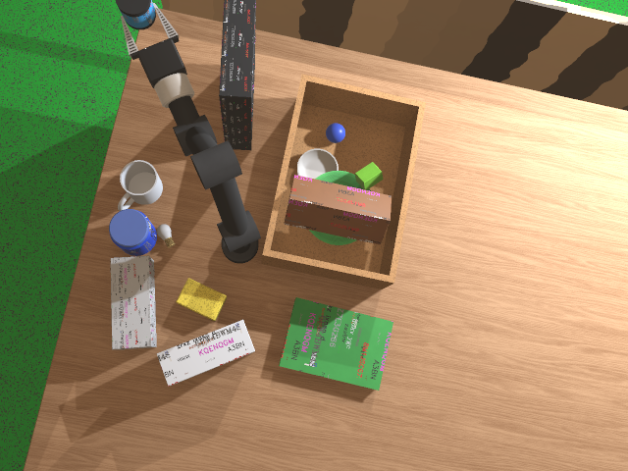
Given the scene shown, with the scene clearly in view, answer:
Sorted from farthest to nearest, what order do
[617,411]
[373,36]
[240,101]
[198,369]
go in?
1. [373,36]
2. [617,411]
3. [198,369]
4. [240,101]

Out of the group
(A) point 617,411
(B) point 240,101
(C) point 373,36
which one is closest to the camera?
(B) point 240,101

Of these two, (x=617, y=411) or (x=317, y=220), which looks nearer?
(x=317, y=220)

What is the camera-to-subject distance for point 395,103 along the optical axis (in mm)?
1308

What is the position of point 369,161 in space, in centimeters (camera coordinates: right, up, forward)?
(12.1, 16.2, 139.2)

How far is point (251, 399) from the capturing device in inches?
50.26

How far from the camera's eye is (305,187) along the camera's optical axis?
1.241 metres

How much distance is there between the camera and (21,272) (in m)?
1.913

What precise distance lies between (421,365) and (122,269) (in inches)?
25.04

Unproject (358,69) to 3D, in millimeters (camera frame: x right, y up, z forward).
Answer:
(101, 375, 1433)

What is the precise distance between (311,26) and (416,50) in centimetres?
27.0

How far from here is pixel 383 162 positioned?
1394 mm

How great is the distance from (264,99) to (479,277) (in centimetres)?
60.7

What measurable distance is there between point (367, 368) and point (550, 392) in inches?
15.69

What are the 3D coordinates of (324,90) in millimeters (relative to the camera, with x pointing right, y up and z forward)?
(21, 300, 1316)

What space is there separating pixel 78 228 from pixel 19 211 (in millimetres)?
187

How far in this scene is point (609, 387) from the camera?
1353 millimetres

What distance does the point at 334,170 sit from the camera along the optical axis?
1.368m

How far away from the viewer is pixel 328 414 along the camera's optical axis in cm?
128.6

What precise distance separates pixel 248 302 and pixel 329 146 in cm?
38.0

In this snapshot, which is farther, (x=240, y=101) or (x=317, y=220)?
(x=317, y=220)

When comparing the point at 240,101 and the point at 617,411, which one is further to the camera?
the point at 617,411

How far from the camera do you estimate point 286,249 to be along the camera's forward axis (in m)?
1.337
